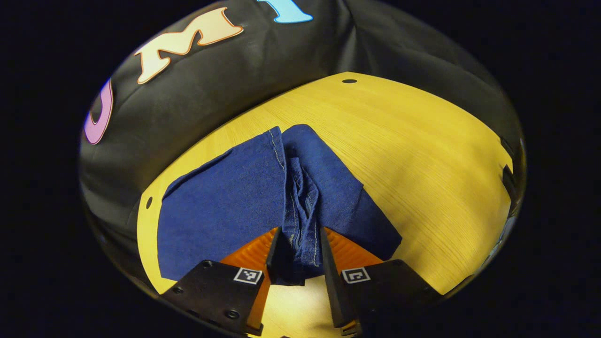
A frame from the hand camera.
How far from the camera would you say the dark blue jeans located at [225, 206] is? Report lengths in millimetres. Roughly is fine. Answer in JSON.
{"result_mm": 204}
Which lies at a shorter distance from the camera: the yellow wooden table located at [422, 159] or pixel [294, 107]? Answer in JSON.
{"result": "yellow wooden table located at [422, 159]"}
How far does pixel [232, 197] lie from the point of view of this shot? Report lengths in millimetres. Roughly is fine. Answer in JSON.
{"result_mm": 210}
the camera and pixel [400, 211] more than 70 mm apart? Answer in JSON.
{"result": true}
